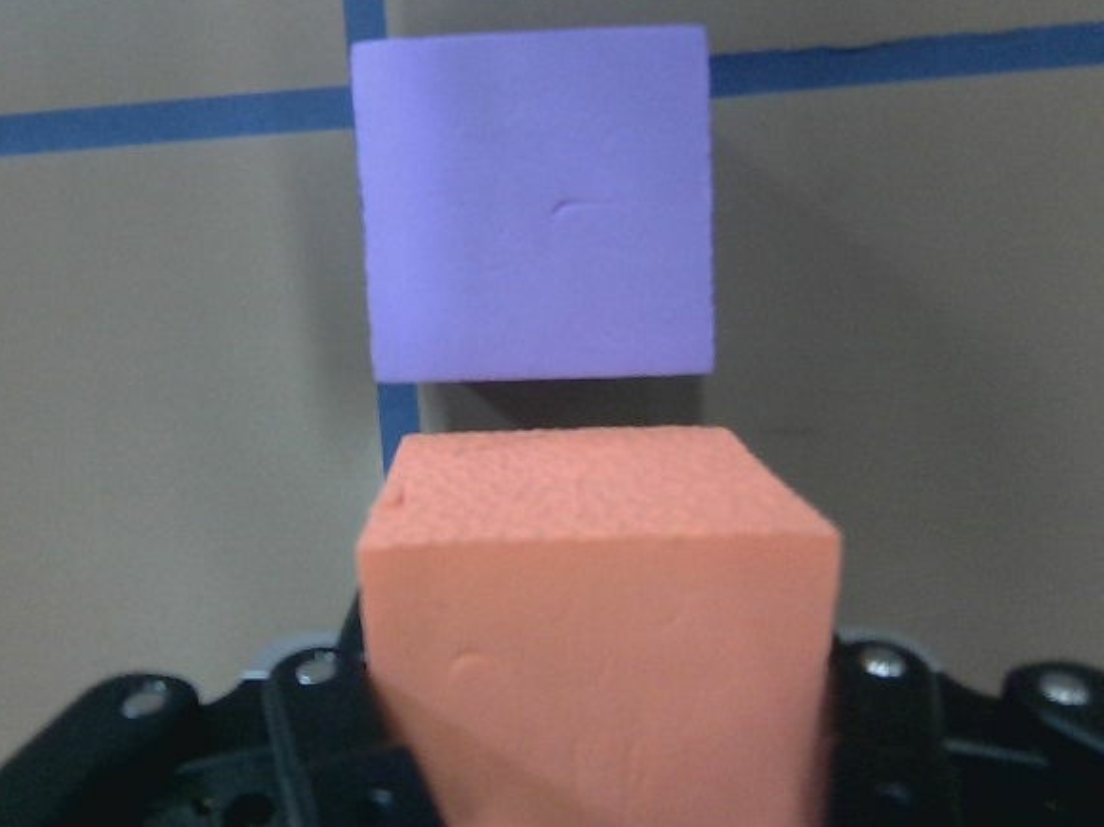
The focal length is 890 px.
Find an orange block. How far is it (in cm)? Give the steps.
Position in the image: (597, 606)
Endpoints: (365, 626), (830, 626)
Apparent size = 830 − 365 = 465 px
True size ≈ 5.6 cm
Depth = focal length × true size ÷ apparent size = 890 × 5.6 ÷ 465 = 10.7 cm
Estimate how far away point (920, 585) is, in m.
0.22
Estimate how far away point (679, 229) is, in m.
0.15
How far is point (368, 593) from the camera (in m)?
0.10
